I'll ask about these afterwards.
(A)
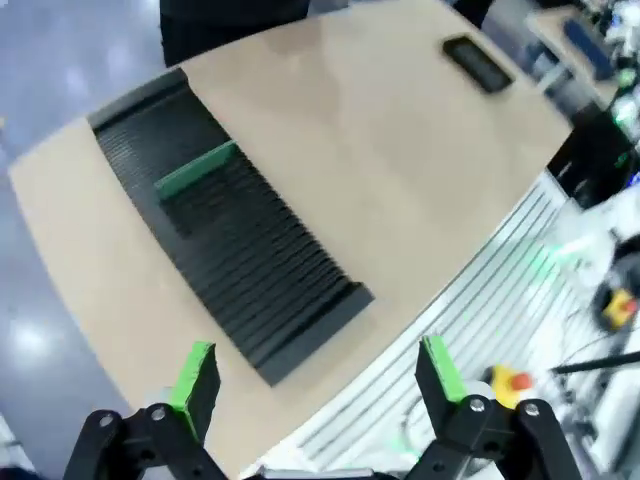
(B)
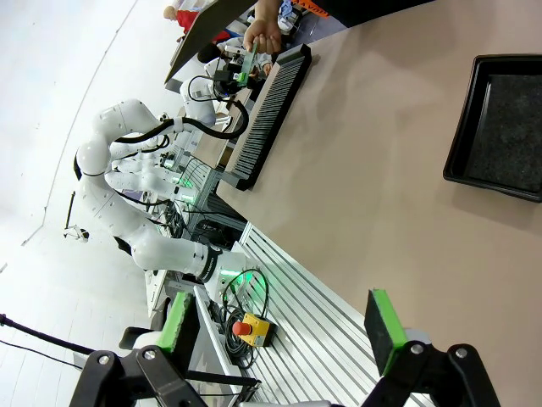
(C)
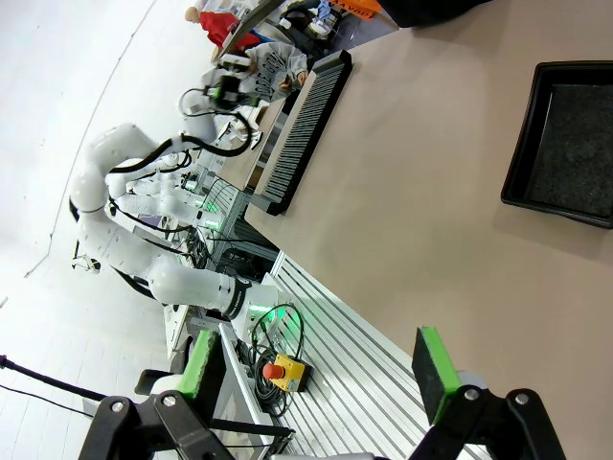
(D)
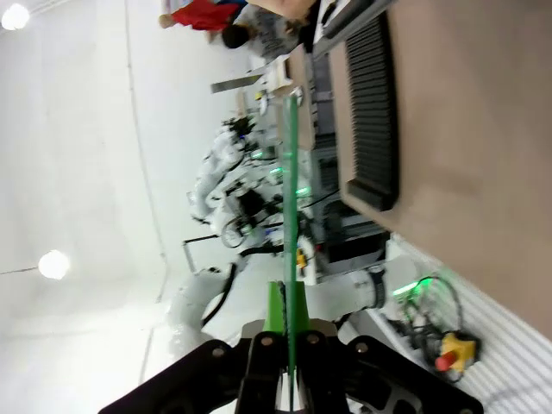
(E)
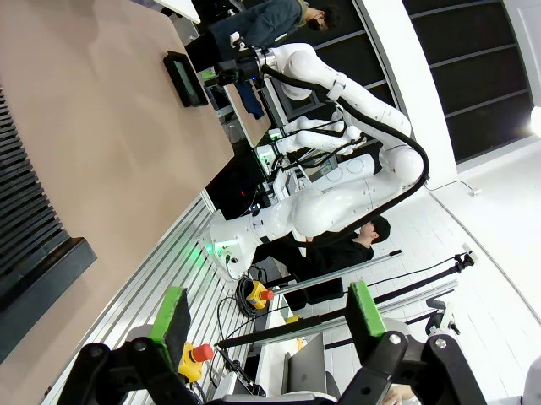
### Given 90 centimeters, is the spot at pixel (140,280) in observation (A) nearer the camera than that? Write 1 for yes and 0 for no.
1

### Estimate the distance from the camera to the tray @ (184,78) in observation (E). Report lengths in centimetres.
Around 84.9 centimeters.

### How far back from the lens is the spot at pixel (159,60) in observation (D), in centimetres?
412.7 centimeters, roughly.

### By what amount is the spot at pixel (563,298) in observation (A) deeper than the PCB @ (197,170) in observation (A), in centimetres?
Approximately 32.7 centimeters.

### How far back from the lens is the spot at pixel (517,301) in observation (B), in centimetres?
That's 22.3 centimeters.

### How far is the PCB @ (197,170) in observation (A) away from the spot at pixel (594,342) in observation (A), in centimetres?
Around 102.0 centimeters, point to point.

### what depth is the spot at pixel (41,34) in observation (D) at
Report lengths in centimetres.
Looks like 339.8 centimeters.

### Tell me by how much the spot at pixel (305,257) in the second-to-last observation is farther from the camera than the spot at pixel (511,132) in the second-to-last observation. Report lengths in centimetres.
180.3 centimeters, approximately.

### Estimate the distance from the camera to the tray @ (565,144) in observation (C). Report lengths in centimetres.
28.5 centimeters, roughly.

